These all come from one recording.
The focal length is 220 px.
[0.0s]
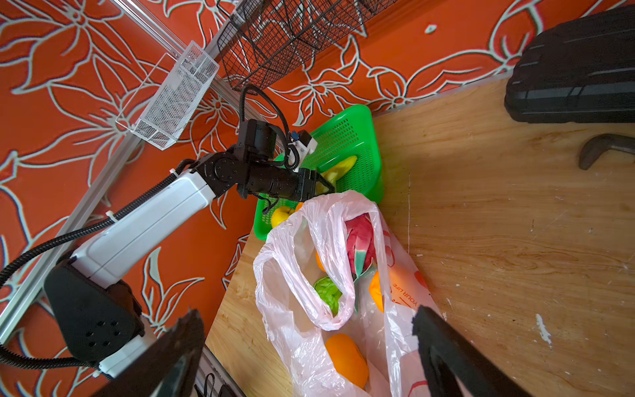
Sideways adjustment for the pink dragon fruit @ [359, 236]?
right: 9.1 cm

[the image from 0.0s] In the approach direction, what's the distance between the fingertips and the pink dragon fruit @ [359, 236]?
roughly 25.6 cm

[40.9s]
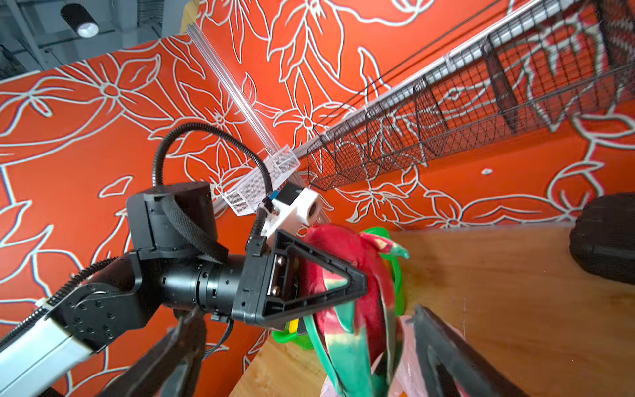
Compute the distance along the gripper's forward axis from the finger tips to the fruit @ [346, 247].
roughly 9.0 cm

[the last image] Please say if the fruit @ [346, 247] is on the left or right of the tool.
right

